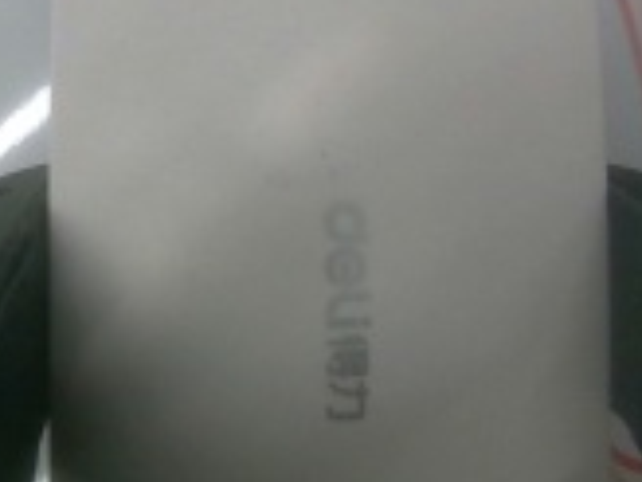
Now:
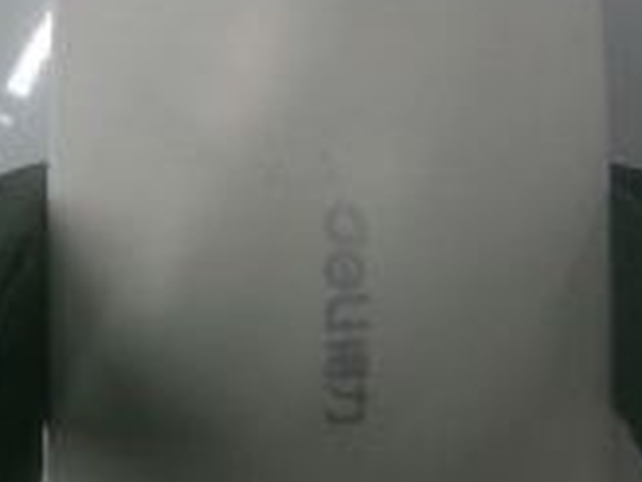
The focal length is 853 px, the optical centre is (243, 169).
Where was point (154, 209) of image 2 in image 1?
moved
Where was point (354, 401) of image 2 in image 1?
moved
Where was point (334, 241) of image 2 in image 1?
moved
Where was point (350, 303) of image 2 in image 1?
moved
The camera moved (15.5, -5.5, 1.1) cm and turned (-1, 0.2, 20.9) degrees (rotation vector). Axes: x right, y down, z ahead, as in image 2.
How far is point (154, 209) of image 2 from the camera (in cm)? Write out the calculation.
Same point in image 1: it moved, so can't triangulate
Estimated depth: about 9.0 cm
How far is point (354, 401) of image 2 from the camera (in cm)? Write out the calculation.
Same point in image 1: it moved, so can't triangulate
Estimated depth: about 8.9 cm
